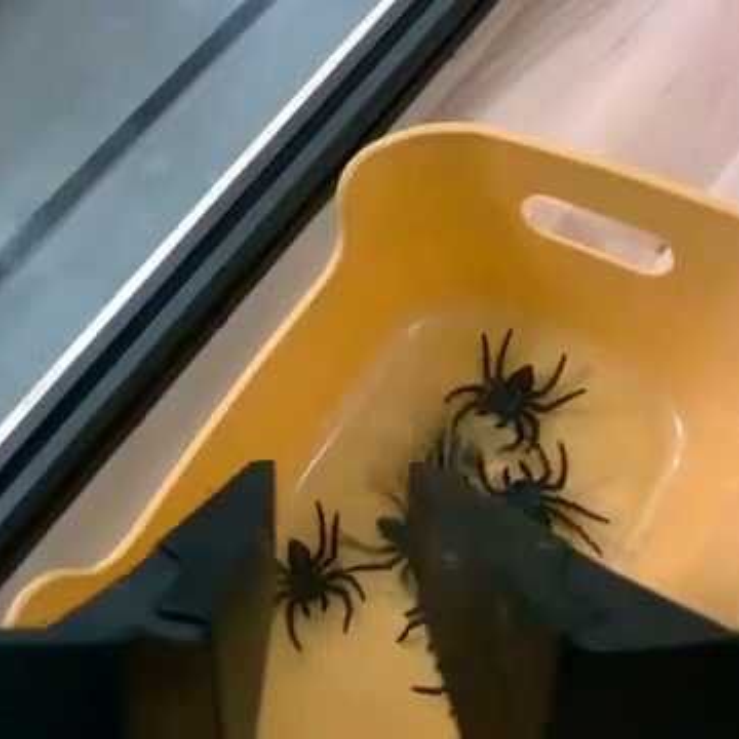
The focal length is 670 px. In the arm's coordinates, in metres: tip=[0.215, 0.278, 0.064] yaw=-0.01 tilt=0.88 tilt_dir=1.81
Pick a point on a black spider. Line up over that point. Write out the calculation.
Black spider: pixel (310, 577)
Going straight down, the gripper lands at: (399, 568)
Gap right in the image: about -0.022 m
Gap up in the image: about 0.000 m
Image right, in the arm's axes = (cos(yaw), sin(yaw)) = (cos(-0.01), sin(-0.01)) = (1.000, -0.010)
Image up, in the arm's axes = (-sin(yaw), cos(yaw)) = (0.010, 1.000)
Move = gap right * image right + gap up * image up = -0.022 * (1.000, -0.010) + 0.000 * (0.010, 1.000) = (-0.022, 0.000) m
Target = tip + move = (0.215, 0.278) + (-0.022, 0.000) = (0.193, 0.278) m
Length of the move = sqrt((-0.022)^2 + 0.000^2) = 0.022 m
Already lined up (within 0.02 m)? 0.022 >= 0.02, so no
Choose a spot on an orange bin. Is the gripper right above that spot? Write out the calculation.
Orange bin: pixel (717, 341)
Going straight down, the gripper lands at: (399, 568)
Gap right in the image: about 0.073 m
Gap up in the image: about 0.036 m
Image right, in the arm's axes = (cos(yaw), sin(yaw)) = (cos(-0.01), sin(-0.01)) = (1.000, -0.010)
Image up, in the arm's axes = (-sin(yaw), cos(yaw)) = (0.010, 1.000)
Move = gap right * image right + gap up * image up = 0.073 * (1.000, -0.010) + 0.036 * (0.010, 1.000) = (0.073, 0.035) m
Target = tip + move = (0.215, 0.278) + (0.073, 0.035) = (0.288, 0.313) m
Length of the move = sqrt(0.073^2 + 0.035^2) = 0.081 m
Lined up (within 0.02 m)? 0.081 >= 0.02, so no
